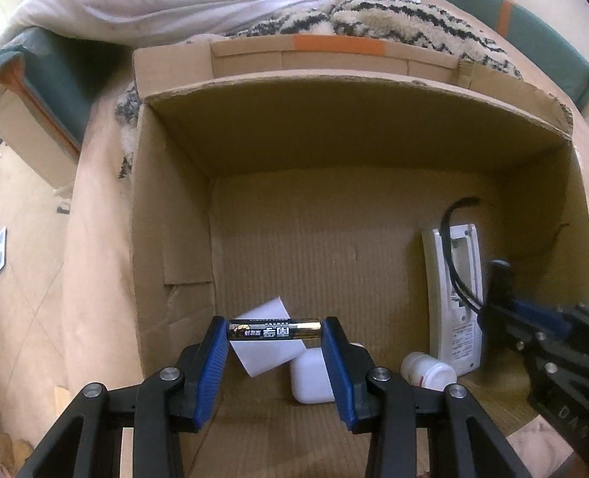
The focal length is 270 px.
How far does the white remote at <454, 301> lie from the point of view of this shot? In inches, please.
Answer:
about 6.7 inches
Now find how far the battery at <274, 330> is from the cardboard box at <174, 201>. In inches, please.
Answer:
about 3.2 inches
Need depth of the small white bottle at <428, 369> from the camera. In inches, please.
Answer:
about 5.8 inches
What's the camera depth reading for the battery at <274, 330>? In inches, please.
Answer:
about 4.5 inches
Would you say the cardboard box at <174, 201> is behind the point at <320, 297>, depth-wise, from the camera's view?
Answer:
no
camera to the point at <295, 477> distance pls
In inches, please.
Answer:
about 3.5 inches
